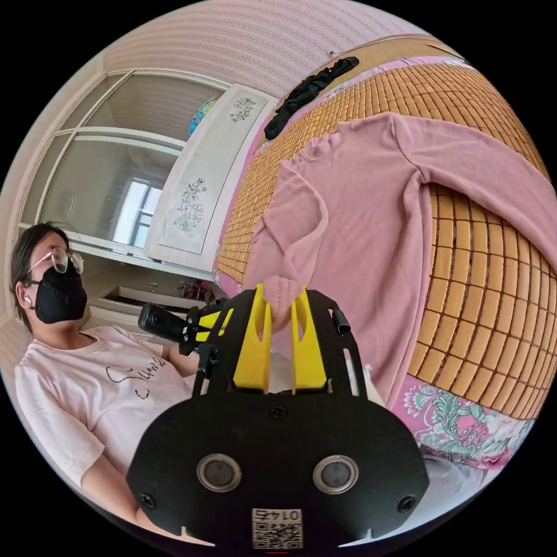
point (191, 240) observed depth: 1.045 m
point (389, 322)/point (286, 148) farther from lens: point (286, 148)
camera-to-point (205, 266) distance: 1.119 m
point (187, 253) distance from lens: 1.049 m
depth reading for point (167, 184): 0.877 m
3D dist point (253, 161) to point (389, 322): 1.193 m
